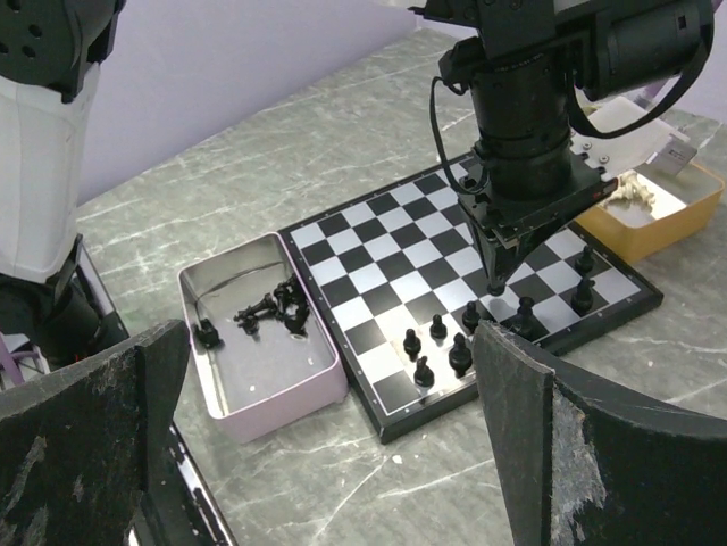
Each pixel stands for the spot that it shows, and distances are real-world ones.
A straight line from pixel (442, 223) to pixel (653, 321) would be 0.220 m long.
Between pixel (231, 499) and pixel (276, 267), the nearer to the camera turns out to be pixel (231, 499).
The direct distance between pixel (427, 501) and pixel (276, 267) works out to 0.291 m.
